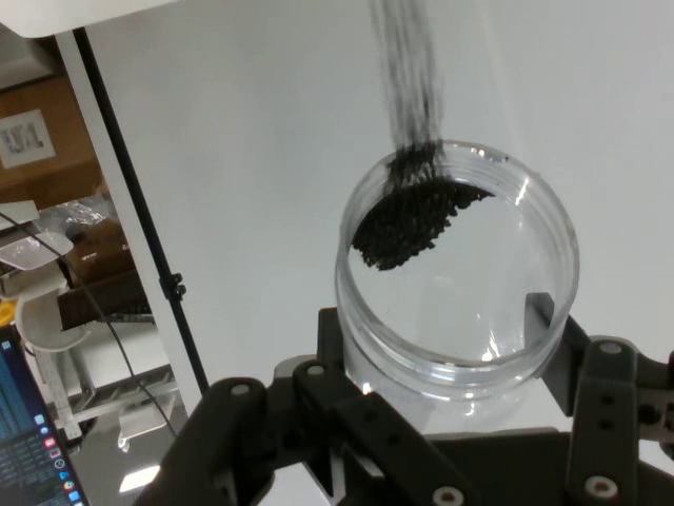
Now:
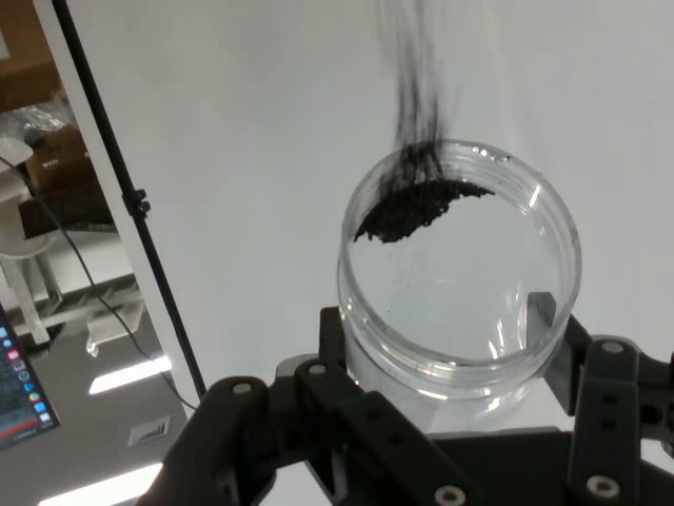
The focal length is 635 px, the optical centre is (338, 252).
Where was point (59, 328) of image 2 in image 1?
[91, 423]
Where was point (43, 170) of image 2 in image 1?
[82, 263]
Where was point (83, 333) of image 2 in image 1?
[115, 429]
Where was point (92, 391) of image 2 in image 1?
[122, 489]
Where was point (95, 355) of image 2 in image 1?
[126, 451]
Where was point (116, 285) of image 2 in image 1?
[147, 378]
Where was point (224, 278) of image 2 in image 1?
[257, 360]
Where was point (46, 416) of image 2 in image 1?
[80, 505]
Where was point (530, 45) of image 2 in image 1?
[548, 124]
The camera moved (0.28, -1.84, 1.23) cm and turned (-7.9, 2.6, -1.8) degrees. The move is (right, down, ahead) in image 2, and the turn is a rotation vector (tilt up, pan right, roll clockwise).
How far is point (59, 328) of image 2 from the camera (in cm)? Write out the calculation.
Same point in image 1: (91, 423)
Lens distortion: small
Corrected for the turn = (91, 423) rotated by (7.9, -2.6, 1.8) degrees = (60, 326)
Shift in y = 326 − 328 = -2 px, too small to triangulate
Estimated depth ≈ 388.8 cm
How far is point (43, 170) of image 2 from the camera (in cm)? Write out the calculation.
Same point in image 1: (82, 263)
Lens distortion: small
Corrected for the turn = (82, 263) rotated by (7.9, -2.6, 1.8) degrees = (47, 166)
Shift in x = 47 − 43 = 4 px, too small to triangulate
Estimated depth ≈ 179.0 cm
